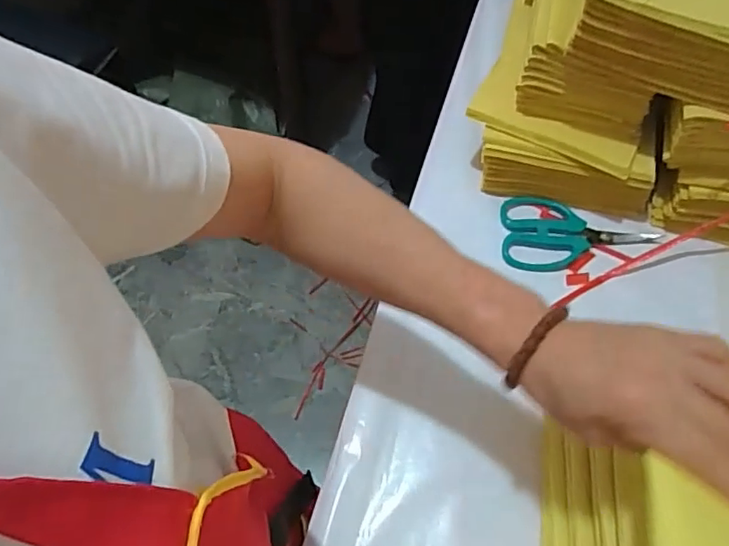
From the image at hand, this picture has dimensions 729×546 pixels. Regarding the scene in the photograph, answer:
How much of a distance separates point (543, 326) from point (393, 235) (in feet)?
0.33

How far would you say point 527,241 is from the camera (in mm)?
556

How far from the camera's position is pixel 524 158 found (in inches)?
21.45

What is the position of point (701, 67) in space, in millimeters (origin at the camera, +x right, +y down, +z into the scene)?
(266, -162, 442)

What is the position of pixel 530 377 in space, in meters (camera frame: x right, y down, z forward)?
(0.091, 0.057, 0.306)

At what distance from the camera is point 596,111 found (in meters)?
0.52

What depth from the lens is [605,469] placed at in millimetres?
365

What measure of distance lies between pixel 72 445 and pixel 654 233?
0.55 meters

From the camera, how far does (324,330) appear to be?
1.53 m

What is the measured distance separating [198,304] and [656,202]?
4.013ft

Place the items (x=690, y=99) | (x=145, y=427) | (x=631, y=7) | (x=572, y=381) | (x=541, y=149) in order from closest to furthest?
(x=145, y=427) → (x=572, y=381) → (x=631, y=7) → (x=690, y=99) → (x=541, y=149)

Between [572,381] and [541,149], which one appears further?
[541,149]

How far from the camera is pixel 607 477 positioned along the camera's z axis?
1.182ft

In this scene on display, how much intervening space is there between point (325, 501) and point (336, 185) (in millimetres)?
255

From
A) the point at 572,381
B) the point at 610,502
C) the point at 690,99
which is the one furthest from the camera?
the point at 690,99

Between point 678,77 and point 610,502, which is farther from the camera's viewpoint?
point 678,77

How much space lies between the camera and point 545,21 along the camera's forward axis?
0.59 m

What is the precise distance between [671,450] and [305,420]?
1.20 metres

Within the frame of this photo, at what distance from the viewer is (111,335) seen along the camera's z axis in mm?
200

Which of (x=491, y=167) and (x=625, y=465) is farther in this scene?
(x=491, y=167)

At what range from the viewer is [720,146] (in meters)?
0.48

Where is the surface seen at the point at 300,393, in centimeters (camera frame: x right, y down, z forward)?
(-15.9, 30.1, 140.1)
